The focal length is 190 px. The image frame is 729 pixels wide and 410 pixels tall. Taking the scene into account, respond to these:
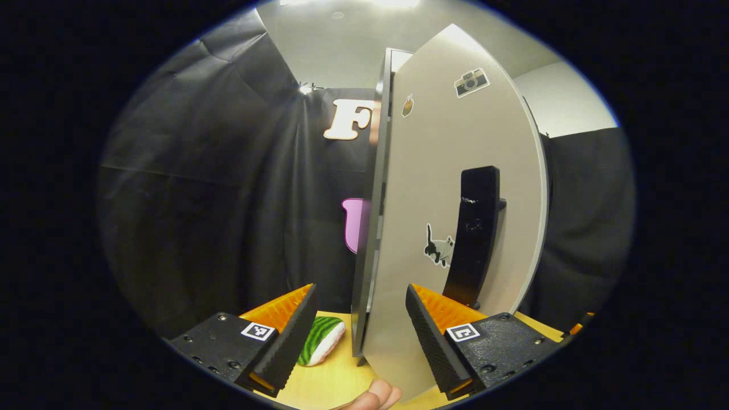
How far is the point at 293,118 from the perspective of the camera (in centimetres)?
77.3

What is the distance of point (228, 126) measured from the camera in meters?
0.360

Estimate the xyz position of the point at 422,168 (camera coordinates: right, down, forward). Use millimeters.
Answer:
(73, -56, 215)

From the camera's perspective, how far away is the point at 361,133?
0.819 metres

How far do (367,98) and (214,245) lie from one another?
3.278 ft

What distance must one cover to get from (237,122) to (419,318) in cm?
64.3

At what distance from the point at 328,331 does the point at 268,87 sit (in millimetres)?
997

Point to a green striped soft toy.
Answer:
(319,346)

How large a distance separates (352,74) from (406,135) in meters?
0.903

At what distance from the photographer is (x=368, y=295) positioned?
32.1 cm

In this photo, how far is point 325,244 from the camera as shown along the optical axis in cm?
86.8

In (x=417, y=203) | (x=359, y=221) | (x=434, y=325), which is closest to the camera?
(x=434, y=325)

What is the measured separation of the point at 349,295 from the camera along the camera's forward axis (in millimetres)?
890

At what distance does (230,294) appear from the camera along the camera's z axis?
441 millimetres

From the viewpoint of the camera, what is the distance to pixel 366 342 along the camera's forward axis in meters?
0.321

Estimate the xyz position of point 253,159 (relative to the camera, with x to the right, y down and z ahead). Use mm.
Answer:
(-401, -202, 556)

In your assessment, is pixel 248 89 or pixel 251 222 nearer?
pixel 248 89
